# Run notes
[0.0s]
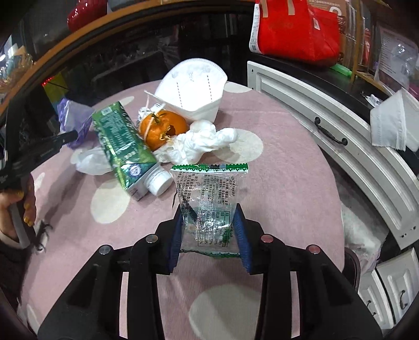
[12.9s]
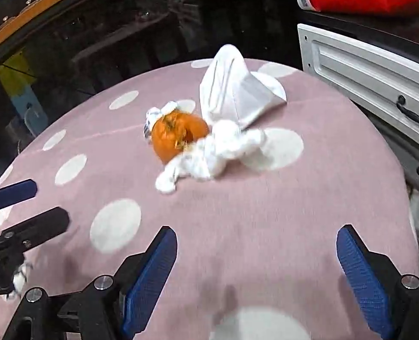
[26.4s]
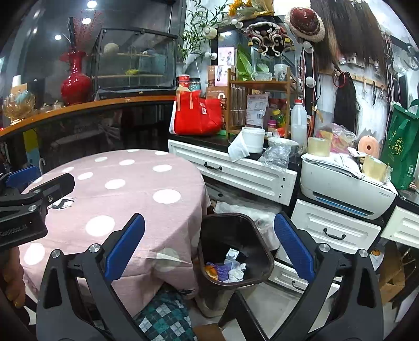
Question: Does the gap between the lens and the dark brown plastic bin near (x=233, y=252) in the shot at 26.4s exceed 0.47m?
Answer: yes

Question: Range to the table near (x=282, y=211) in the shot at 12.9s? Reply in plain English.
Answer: The z-distance from the camera to the table near (x=282, y=211) in the shot at 12.9s is 0.210m.

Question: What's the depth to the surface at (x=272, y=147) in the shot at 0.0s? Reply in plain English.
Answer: The distance from the camera to the surface at (x=272, y=147) in the shot at 0.0s comes out to 0.200m.

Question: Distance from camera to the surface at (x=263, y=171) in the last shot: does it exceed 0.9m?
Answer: no

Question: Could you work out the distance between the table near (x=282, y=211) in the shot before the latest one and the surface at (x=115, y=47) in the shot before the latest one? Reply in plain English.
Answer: The table near (x=282, y=211) in the shot before the latest one and the surface at (x=115, y=47) in the shot before the latest one sit about 1.322m from each other.

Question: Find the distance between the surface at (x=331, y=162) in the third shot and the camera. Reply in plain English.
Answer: Looking through the camera, the surface at (x=331, y=162) in the third shot is about 0.427m away.

